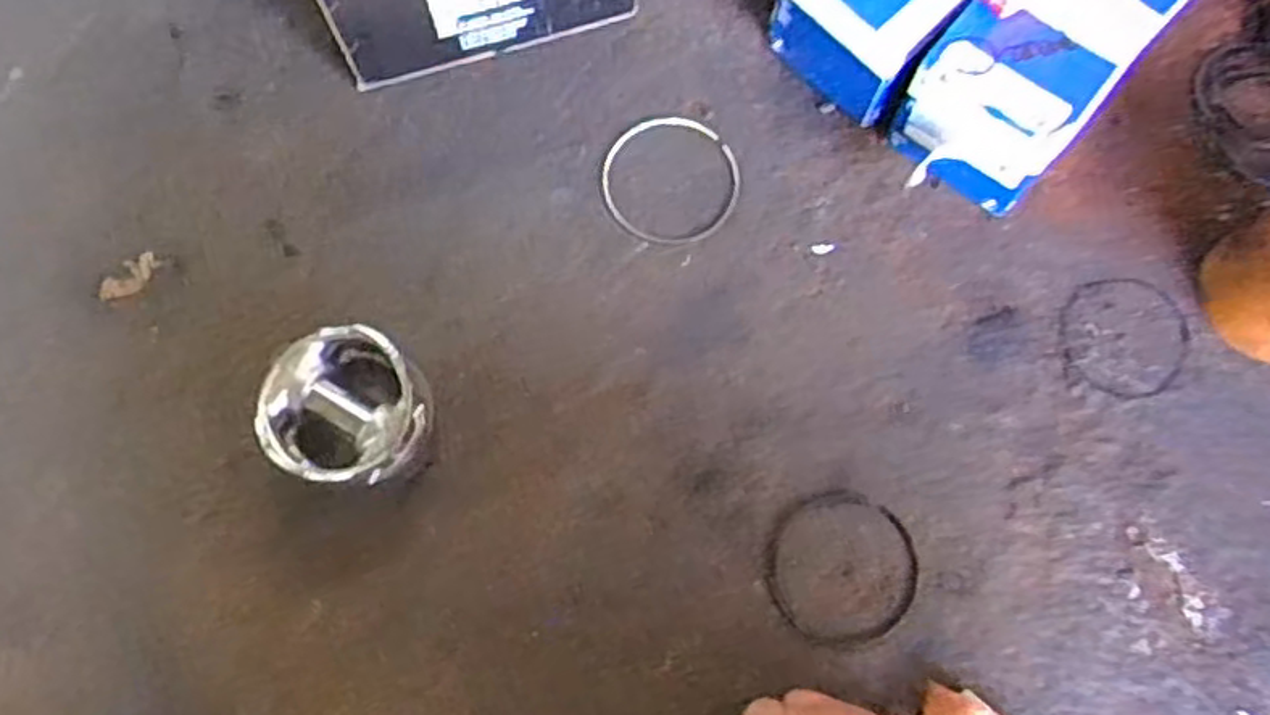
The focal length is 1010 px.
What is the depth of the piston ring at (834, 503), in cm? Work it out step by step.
Edge pixels: (841, 489), (841, 648)
True size ≈ 10.3 cm
Size in the image = 648 - 489 = 159 px
Distance from the camera = focal length × true size / size in the image = 1010 × 10.3 / 159 = 65.4 cm
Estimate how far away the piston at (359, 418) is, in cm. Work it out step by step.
Edge pixels: (254, 405), (432, 405)
True size ≈ 11.3 cm
Size in the image = 432 - 254 = 178 px
Distance from the camera = focal length × true size / size in the image = 1010 × 11.3 / 178 = 64.1 cm
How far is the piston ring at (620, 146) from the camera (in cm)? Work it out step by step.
Edge pixels: (598, 181), (742, 181)
True size ≈ 10.3 cm
Size in the image = 742 - 598 = 144 px
Distance from the camera = focal length × true size / size in the image = 1010 × 10.3 / 144 = 72.2 cm
